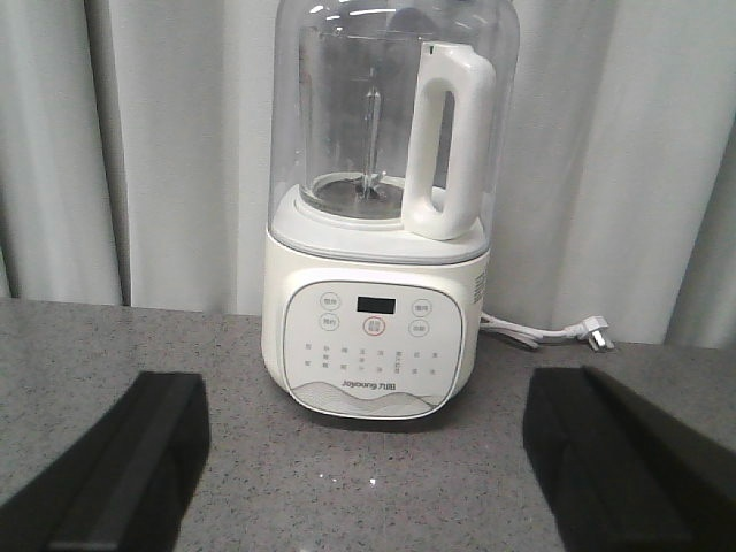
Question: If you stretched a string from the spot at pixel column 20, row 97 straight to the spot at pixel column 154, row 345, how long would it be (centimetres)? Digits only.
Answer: 29.3

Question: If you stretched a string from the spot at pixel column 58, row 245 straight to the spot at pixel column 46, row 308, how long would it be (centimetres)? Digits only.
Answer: 7.6

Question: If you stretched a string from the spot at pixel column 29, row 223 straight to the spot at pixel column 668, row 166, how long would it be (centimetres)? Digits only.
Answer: 71.1

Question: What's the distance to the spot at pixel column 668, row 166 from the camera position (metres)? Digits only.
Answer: 0.608

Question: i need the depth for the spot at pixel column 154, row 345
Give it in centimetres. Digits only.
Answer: 61.3

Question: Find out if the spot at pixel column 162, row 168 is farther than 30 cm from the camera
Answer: yes

